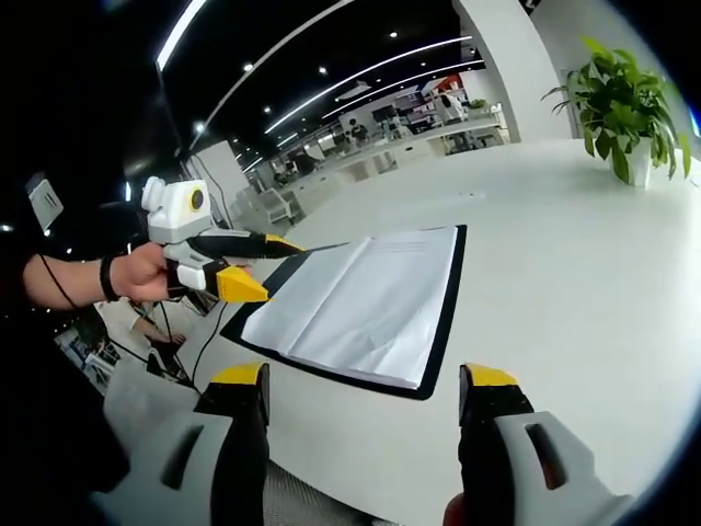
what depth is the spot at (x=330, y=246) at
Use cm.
Approximately 58 centimetres
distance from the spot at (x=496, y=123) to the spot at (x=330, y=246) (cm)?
Approximately 226 centimetres
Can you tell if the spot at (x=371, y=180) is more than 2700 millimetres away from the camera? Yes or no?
No
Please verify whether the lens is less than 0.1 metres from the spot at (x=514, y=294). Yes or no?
No
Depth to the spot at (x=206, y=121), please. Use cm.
Approximately 277 centimetres
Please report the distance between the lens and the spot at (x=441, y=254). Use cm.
Approximately 34 centimetres
